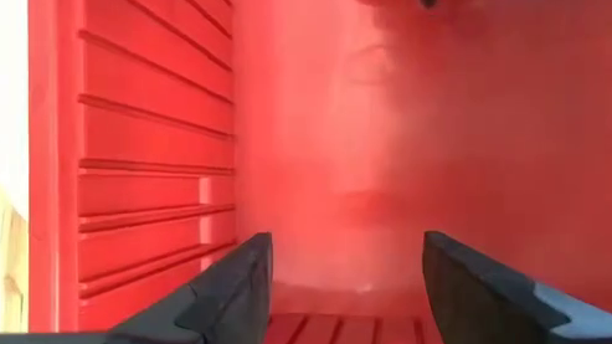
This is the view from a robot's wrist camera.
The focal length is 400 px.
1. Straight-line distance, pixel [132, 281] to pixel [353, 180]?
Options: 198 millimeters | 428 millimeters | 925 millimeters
198 millimeters
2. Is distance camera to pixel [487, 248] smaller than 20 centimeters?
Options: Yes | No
No
